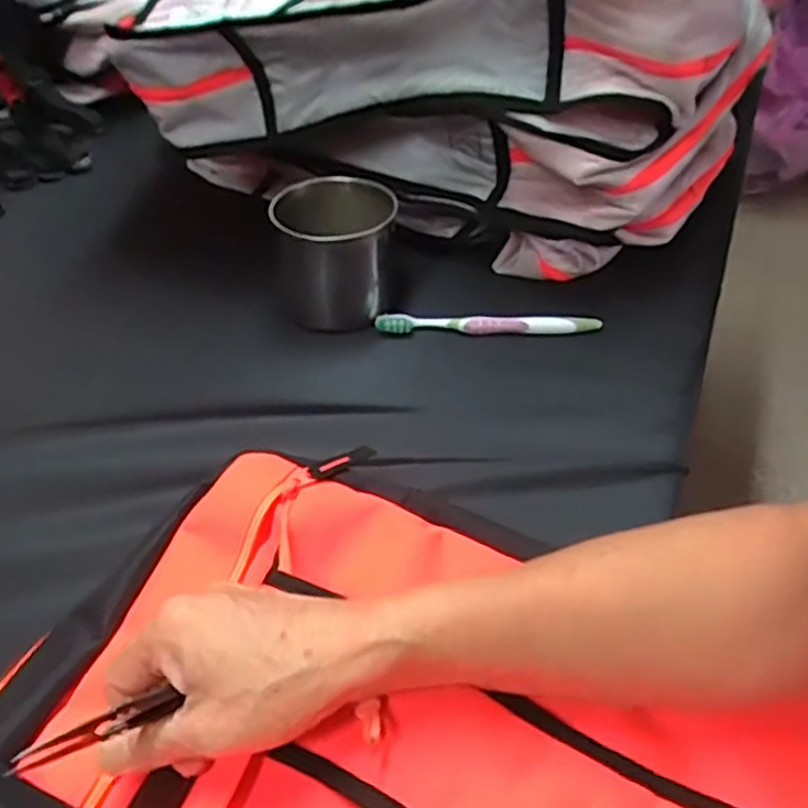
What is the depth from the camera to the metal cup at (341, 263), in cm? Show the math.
Edge pixels: (332, 176), (332, 332)
Real size parallel to the image plane ≈ 13.3 cm
Apparent size = 332 − 176 = 156 px
Focal length ≈ 700 px
Distance from the camera = focal length × real size / apparent size = 700 × 13.3 / 156 = 59.7 cm
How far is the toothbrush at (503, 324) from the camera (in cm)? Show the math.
Edge pixels: (374, 324), (603, 324)
Real size parallel to the image plane ≈ 19.2 cm
Apparent size = 603 − 374 = 229 px
Distance from the camera = focal length × real size / apparent size = 700 × 19.2 / 229 = 58.7 cm
